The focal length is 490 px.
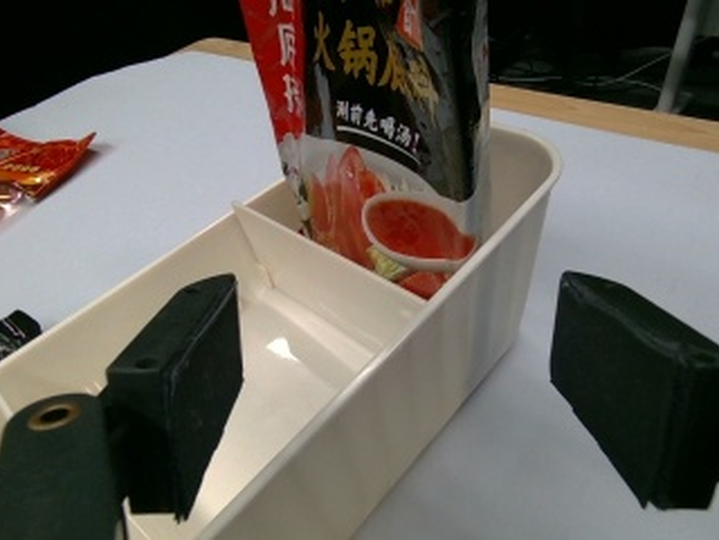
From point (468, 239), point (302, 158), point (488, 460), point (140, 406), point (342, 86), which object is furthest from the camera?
point (302, 158)

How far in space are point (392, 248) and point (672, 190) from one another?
209 mm

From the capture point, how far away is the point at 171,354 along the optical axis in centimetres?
6.9

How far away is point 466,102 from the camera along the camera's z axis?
0.373ft

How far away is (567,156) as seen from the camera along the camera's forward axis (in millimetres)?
324

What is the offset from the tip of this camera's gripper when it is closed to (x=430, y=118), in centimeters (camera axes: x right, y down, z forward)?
(1.1, -4.7, 1.9)

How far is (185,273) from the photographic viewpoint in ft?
0.767

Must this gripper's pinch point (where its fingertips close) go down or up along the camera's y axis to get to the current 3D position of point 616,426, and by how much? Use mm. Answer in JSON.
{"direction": "down", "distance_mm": 19}

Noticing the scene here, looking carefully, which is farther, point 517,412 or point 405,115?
point 517,412

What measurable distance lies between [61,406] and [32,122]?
1.880ft

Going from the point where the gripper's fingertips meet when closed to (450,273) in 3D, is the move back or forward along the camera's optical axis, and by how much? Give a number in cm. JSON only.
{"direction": "forward", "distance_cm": 4.2}

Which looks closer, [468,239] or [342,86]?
[468,239]

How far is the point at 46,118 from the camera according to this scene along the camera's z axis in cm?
51.9

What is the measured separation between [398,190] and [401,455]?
89 millimetres

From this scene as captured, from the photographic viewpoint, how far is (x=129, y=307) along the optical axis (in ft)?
0.714

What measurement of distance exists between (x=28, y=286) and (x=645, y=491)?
13.90 inches

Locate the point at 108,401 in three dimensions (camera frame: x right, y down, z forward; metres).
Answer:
(-0.035, 0.018, 0.067)

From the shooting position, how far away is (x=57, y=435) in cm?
5.9

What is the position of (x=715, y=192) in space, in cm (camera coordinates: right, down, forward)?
(20.3, -4.4, 27.8)

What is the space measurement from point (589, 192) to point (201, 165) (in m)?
0.288

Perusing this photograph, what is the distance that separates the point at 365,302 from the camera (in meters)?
0.200

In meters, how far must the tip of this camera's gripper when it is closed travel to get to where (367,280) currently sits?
0.072

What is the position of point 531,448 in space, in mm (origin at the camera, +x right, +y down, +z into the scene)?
(66, 69, 189)

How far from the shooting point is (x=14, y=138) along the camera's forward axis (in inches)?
18.72

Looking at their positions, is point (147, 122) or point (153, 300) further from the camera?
point (147, 122)

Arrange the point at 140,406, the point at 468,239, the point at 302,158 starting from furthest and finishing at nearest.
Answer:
the point at 302,158, the point at 468,239, the point at 140,406

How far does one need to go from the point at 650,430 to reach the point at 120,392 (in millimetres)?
76
